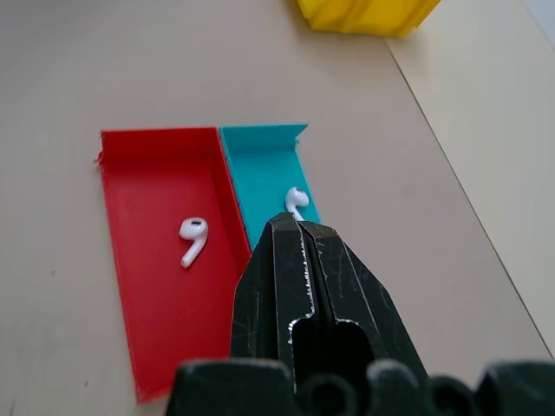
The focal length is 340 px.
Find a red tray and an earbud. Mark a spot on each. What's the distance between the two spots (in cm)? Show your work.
Red tray: at (165, 177), depth ~ 23.3 cm
Earbud: at (193, 229), depth ~ 21.8 cm
Offset across the image ~ 4.2 cm
Depth offset = 23.3 - 21.8 = 1.5 cm
Straight-line distance = sqrt(offset across the image**2 + depth offset**2) = sqrt(4.2**2 + 1.5**2) = 4.5 cm
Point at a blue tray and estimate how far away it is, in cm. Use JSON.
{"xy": [251, 145], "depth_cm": 25.9}
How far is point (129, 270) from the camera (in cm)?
20.2
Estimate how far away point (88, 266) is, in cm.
19.9
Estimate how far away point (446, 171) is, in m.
0.356
